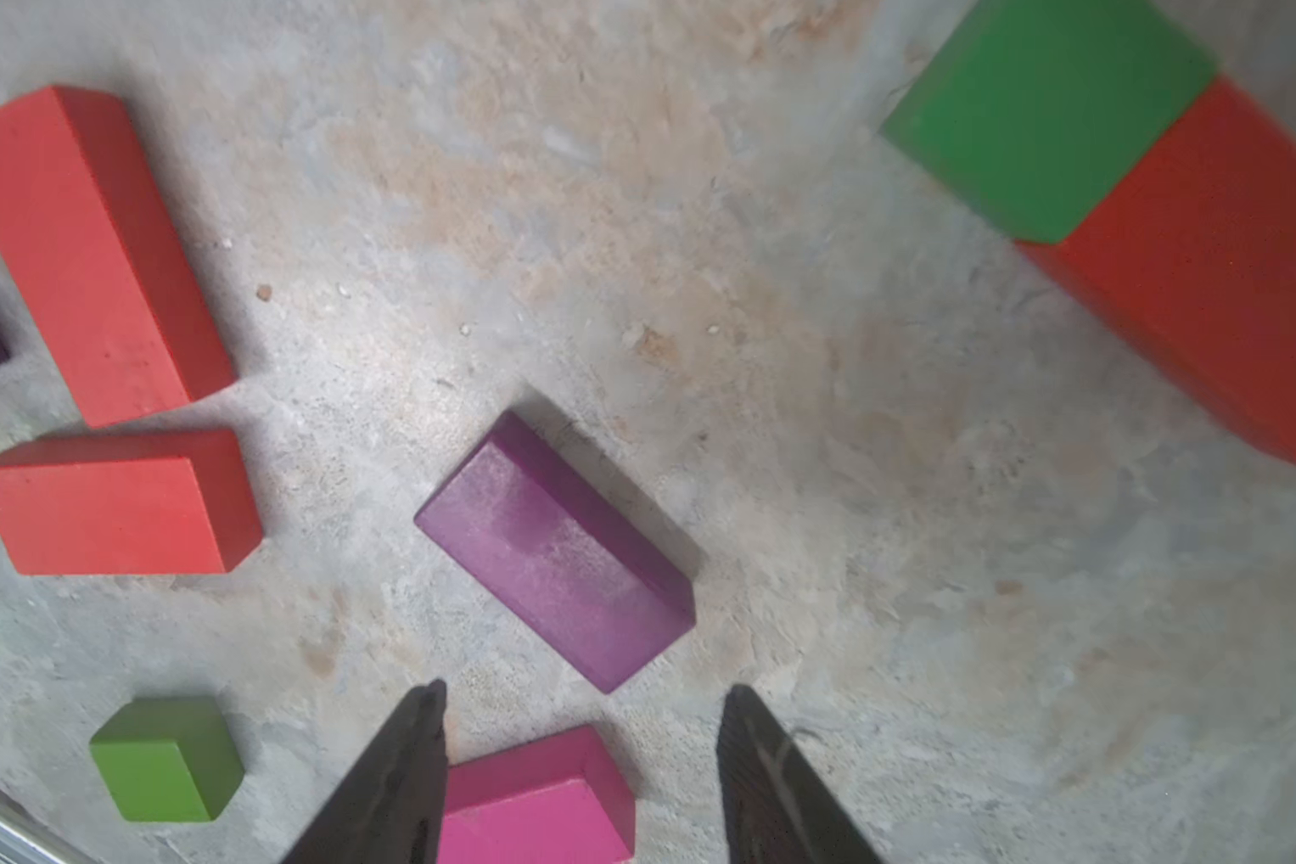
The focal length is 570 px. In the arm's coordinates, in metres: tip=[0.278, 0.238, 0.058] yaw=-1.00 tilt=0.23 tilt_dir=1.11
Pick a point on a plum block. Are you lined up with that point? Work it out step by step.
Plum block: at (552, 552)
Going straight down, the gripper lands at: (600, 586)
Offset right in the picture ≈ -0.011 m
Offset up in the picture ≈ 0.007 m
Picture right, in the arm's axes = (cos(yaw), sin(yaw)) = (cos(-1.00), sin(-1.00)) = (0.540, -0.841)
Picture up, in the arm's axes = (-sin(yaw), cos(yaw)) = (0.841, 0.540)
Move = offset right × picture right + offset up × picture up = -0.011 × (0.540, -0.841) + 0.007 × (0.841, 0.540) = (0.000, 0.013) m
Goal = tip + move = (0.278, 0.238) + (0.000, 0.013) = (0.278, 0.251) m
Length of the move = √(0.000² + 0.013²) = 0.013 m
Lined up (within 0.02 m)? 0.013 < 0.02, so yes
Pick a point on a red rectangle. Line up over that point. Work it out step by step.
Red rectangle: at (1239, 267)
Going straight down, the gripper lands at: (600, 586)
Offset right in the picture ≈ 0.102 m
Offset up in the picture ≈ 0.066 m
Picture right, in the arm's axes = (cos(yaw), sin(yaw)) = (cos(-1.00), sin(-1.00)) = (0.540, -0.841)
Picture up, in the arm's axes = (-sin(yaw), cos(yaw)) = (0.841, 0.540)
Move = offset right × picture right + offset up × picture up = 0.102 × (0.540, -0.841) + 0.066 × (0.841, 0.540) = (0.111, -0.050) m
Goal = tip + move = (0.278, 0.238) + (0.111, -0.050) = (0.389, 0.188) m
Length of the move = √(0.111² + (-0.050)²) = 0.122 m
Already lined up (within 0.02 m)? 0.122 ≥ 0.02, so no
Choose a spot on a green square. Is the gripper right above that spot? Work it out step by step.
Green square: at (1057, 85)
Going straight down, the gripper lands at: (600, 586)
Offset right in the picture ≈ 0.068 m
Offset up in the picture ≈ 0.092 m
Picture right, in the arm's axes = (cos(yaw), sin(yaw)) = (cos(-1.00), sin(-1.00)) = (0.540, -0.841)
Picture up, in the arm's axes = (-sin(yaw), cos(yaw)) = (0.841, 0.540)
Move = offset right × picture right + offset up × picture up = 0.068 × (0.540, -0.841) + 0.092 × (0.841, 0.540) = (0.114, -0.008) m
Goal = tip + move = (0.278, 0.238) + (0.114, -0.008) = (0.392, 0.230) m
Length of the move = √(0.114² + (-0.008)²) = 0.114 m
Lined up (within 0.02 m)? 0.114 ≥ 0.02, so no
